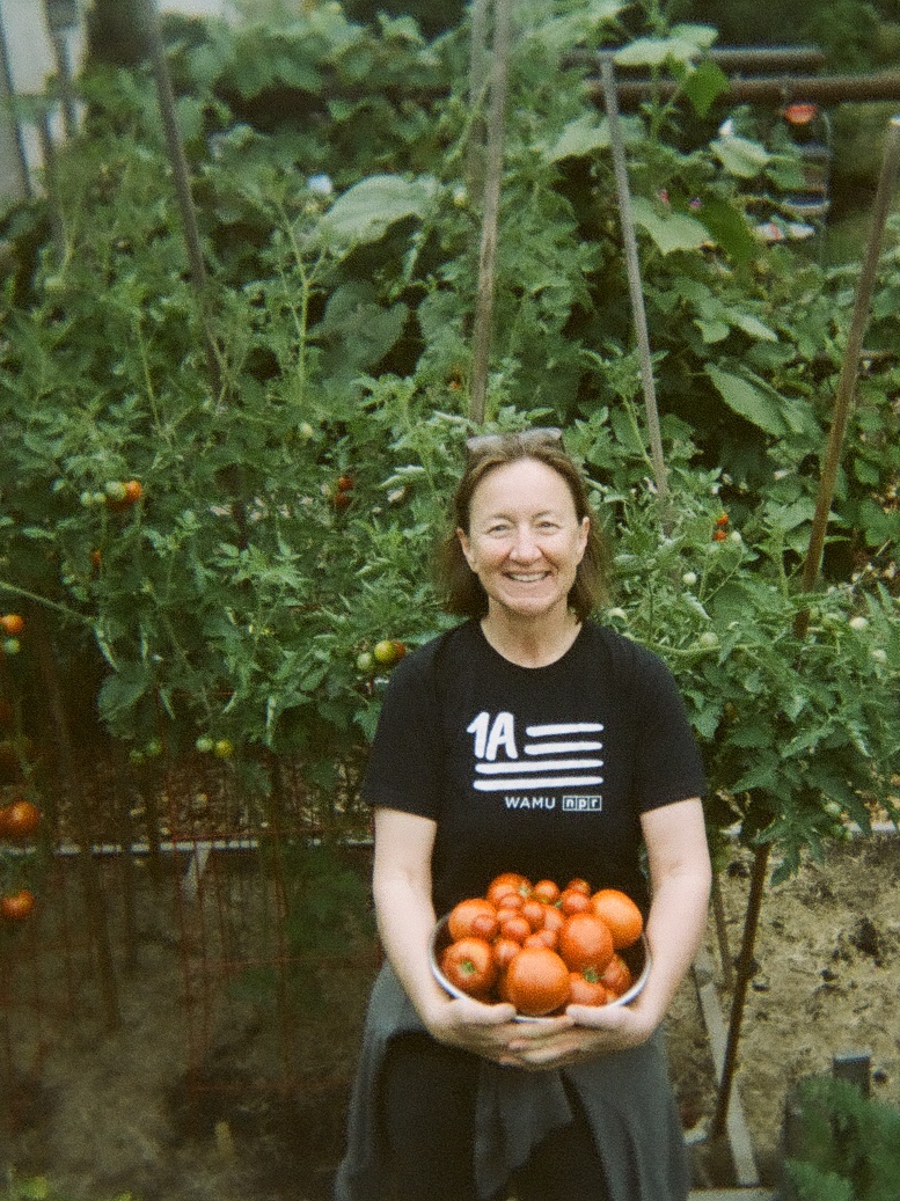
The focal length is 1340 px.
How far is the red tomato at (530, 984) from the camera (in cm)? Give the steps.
Edge pixels: (500, 985), (570, 984)
Actual size ≈ 8.7 cm
Size in pixels = √((570 - 500)² + (985 - 984)²) = 70 px
Depth = focal length × actual size / size in pixels = 1340 × 8.7 / 70 = 166.5 cm
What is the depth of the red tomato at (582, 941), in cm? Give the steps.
Edge pixels: (582, 911), (582, 970)
Actual size ≈ 7.5 cm
Size in pixels = 970 - 911 = 59 px
Depth = focal length × actual size / size in pixels = 1340 × 7.5 / 59 = 170.3 cm
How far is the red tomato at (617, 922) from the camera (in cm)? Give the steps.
Edge pixels: (600, 889), (633, 944)
Actual size ≈ 8.5 cm
Size in pixels = √((633 - 600)² + (944 - 889)²) = 64 px
Depth = focal length × actual size / size in pixels = 1340 × 8.5 / 64 = 178.0 cm
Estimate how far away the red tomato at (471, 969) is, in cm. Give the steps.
Edge pixels: (473, 937), (473, 997)
Actual size ≈ 7.7 cm
Size in pixels = 997 - 937 = 60 px
Depth = focal length × actual size / size in pixels = 1340 × 7.7 / 60 = 172.0 cm
